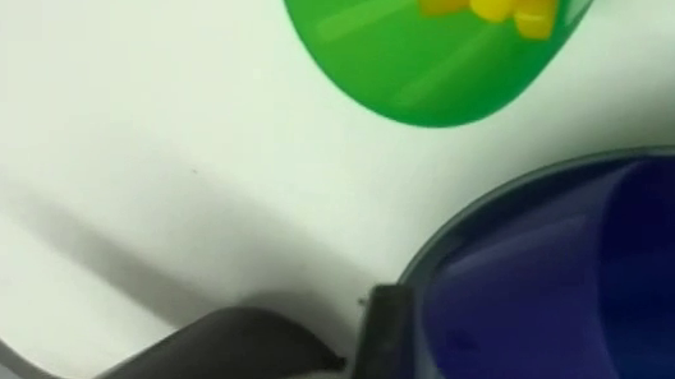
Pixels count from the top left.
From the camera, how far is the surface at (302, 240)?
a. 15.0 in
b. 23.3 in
a
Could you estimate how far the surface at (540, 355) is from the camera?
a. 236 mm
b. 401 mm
a
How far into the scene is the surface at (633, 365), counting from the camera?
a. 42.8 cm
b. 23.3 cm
b
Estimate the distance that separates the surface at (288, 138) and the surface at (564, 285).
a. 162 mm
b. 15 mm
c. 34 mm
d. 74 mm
a
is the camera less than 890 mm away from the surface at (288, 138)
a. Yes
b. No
a
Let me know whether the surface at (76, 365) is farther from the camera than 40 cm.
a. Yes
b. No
a
